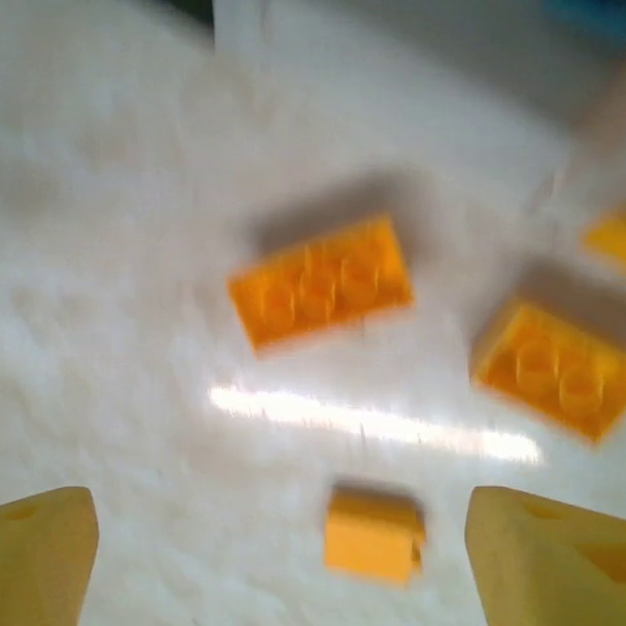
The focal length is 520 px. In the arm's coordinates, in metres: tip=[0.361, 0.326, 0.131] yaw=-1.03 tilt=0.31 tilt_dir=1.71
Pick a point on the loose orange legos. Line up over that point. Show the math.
Loose orange legos: pixel (317, 281)
Spot straight below the gripper: (358, 329)
Offset right in the image ≈ -0.015 m
Offset up in the image ≈ 0.017 m
Image right, in the arm's axes = (cos(yaw), sin(yaw)) = (cos(-1.03), sin(-1.03)) = (0.515, -0.857)
Image up, in the arm's axes = (-sin(yaw), cos(yaw)) = (0.857, 0.515)
Move = offset right * image right + offset up * image up = -0.015 * (0.515, -0.857) + 0.017 * (0.857, 0.515) = (0.007, 0.022) m
New position = tip + move = (0.361, 0.326) + (0.007, 0.022) = (0.368, 0.348) m
Length of the move = sqrt(0.007^2 + 0.022^2) = 0.023 m
Lined up already (within 0.02 m)? 0.023 >= 0.02, so no
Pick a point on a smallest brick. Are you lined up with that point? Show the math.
Smallest brick: pixel (374, 532)
Spot straight below the gripper: (358, 329)
Offset right in the image ≈ 0.011 m
Offset up in the image ≈ -0.094 m
Image right, in the arm's axes = (cos(yaw), sin(yaw)) = (cos(-1.03), sin(-1.03)) = (0.515, -0.857)
Image up, in the arm's axes = (-sin(yaw), cos(yaw)) = (0.857, 0.515)
Move = offset right * image right + offset up * image up = 0.011 * (0.515, -0.857) + (-0.094) * (0.857, 0.515) = (-0.075, -0.058) m
New position = tip + move = (0.361, 0.326) + (-0.075, -0.058) = (0.286, 0.268) m
Length of the move = sqrt((-0.075)^2 + (-0.058)^2) = 0.095 m
Lined up (within 0.02 m)? 0.095 >= 0.02, so no
